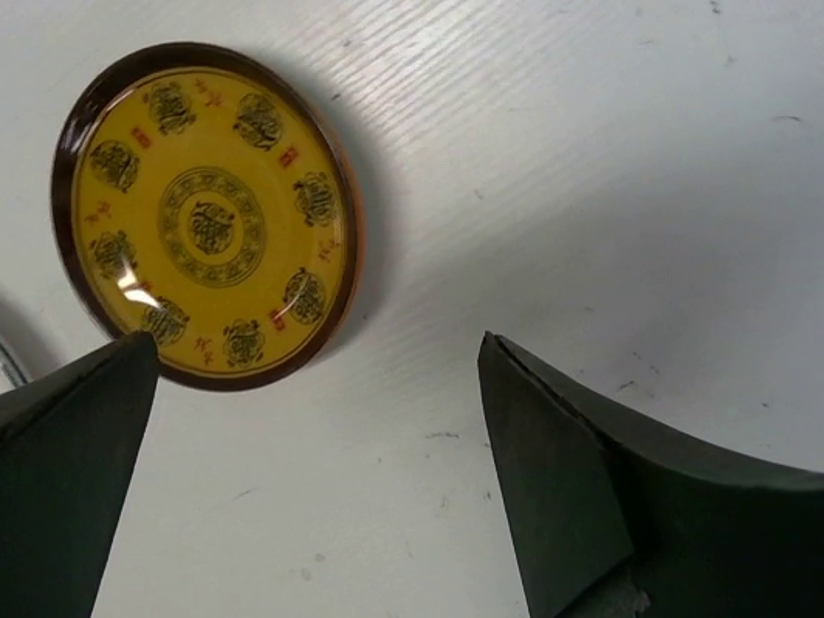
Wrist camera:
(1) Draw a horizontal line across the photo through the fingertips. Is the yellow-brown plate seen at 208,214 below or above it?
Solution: In the photo, the yellow-brown plate seen at 208,214 is above the fingertips.
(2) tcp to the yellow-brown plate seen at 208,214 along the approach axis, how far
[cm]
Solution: Approximately 11.2 centimetres.
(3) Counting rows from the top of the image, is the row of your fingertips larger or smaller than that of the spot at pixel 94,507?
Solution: The row number is smaller for the fingertips.
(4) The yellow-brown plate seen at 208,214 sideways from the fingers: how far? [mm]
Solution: I'd say 54 millimetres to the left.
